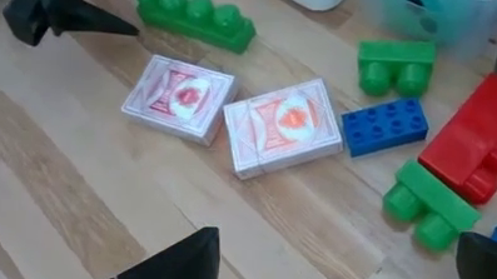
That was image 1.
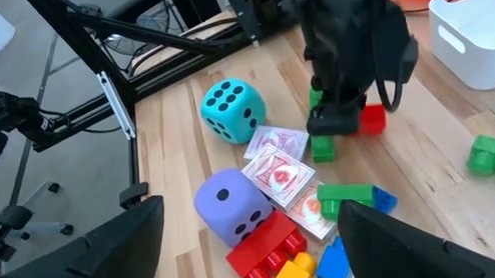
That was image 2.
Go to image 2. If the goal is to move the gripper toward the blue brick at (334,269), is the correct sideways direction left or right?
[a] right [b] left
a
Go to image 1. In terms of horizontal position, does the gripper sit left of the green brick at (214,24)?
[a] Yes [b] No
b
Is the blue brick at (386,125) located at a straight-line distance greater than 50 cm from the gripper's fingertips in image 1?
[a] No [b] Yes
a
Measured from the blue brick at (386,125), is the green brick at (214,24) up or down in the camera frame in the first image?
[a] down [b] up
b
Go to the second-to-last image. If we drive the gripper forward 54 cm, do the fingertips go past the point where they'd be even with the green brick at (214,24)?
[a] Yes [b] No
a
